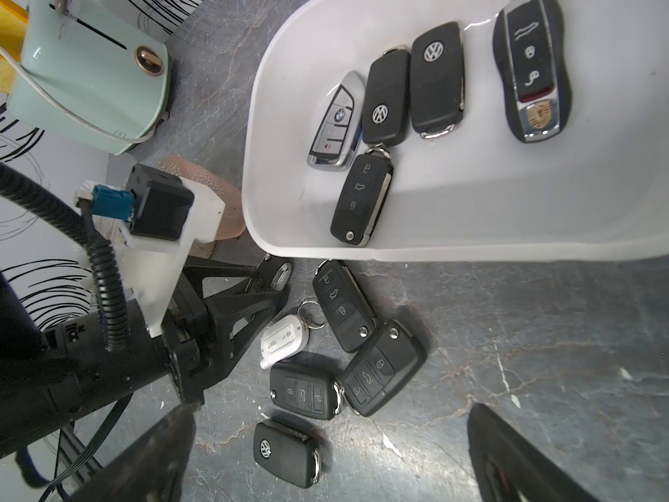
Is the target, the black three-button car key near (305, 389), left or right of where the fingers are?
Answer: left
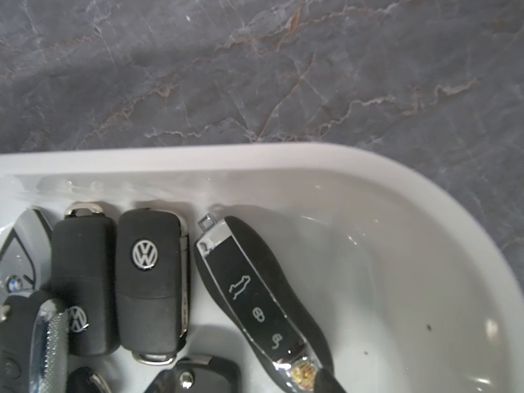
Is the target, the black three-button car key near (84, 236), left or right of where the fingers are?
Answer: left
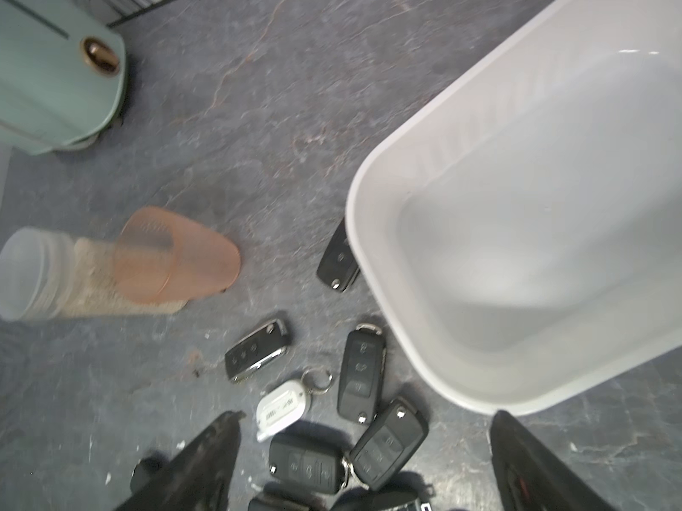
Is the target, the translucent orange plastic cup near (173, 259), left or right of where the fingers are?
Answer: left
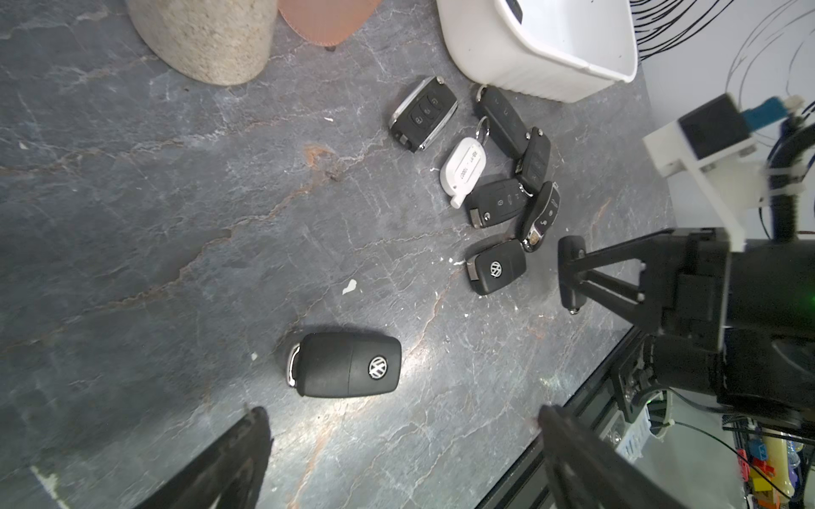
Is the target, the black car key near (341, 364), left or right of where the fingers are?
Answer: left
